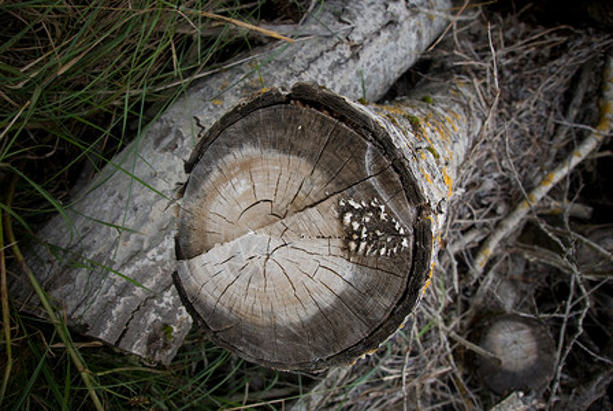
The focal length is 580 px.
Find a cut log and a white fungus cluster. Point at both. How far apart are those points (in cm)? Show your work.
Cut log: pixel (315, 221), depth ≈ 57.3 cm
White fungus cluster: pixel (371, 228), depth ≈ 56.3 cm
Gap in the image plane ≈ 5.4 cm
Depth gap = 57.3 − 56.3 = 1.0 cm
Straight-line distance = √(gap in the image plane² + depth gap²) = √(5.4² + 1.0²) = 5.5 cm
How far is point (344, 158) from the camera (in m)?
0.558
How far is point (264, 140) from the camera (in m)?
0.573
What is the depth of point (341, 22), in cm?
81.8
